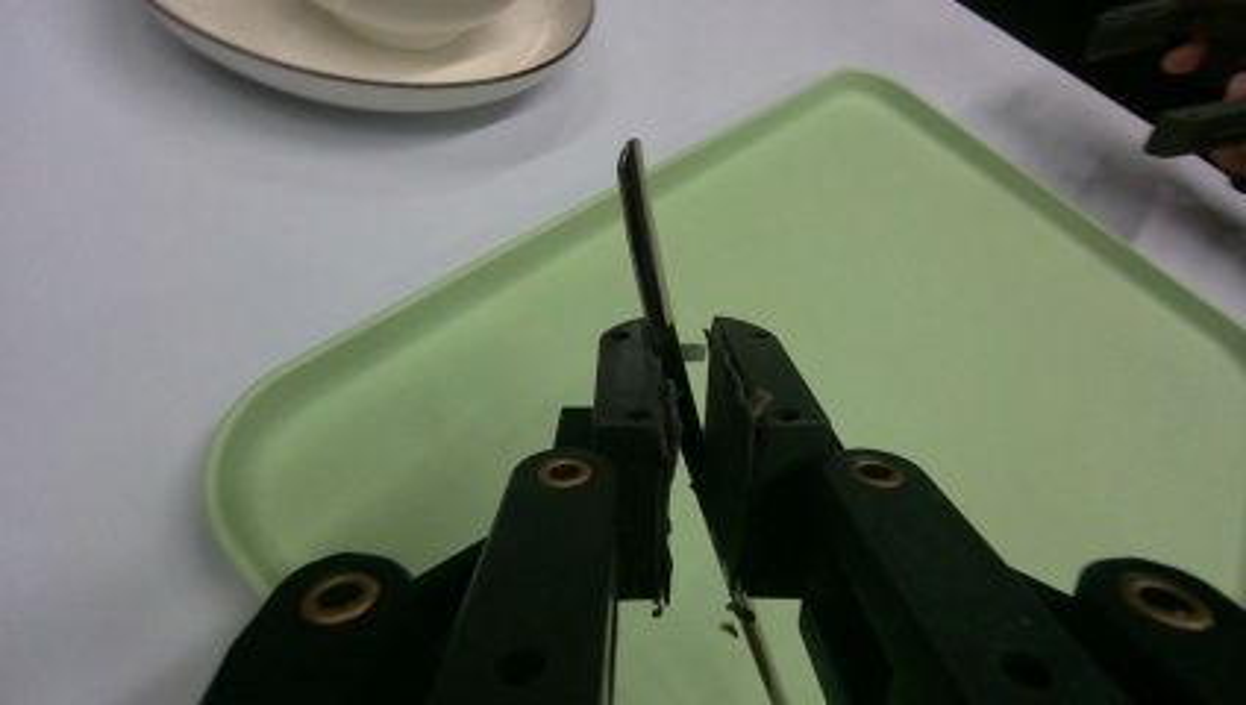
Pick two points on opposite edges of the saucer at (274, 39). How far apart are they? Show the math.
Physical span ≈ 12.4 cm
Edge pixels: (204, 55), (568, 55)
Span in the image = 568 − 204 = 364 px
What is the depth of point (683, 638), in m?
0.165
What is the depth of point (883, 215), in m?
0.300
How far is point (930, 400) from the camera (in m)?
0.240
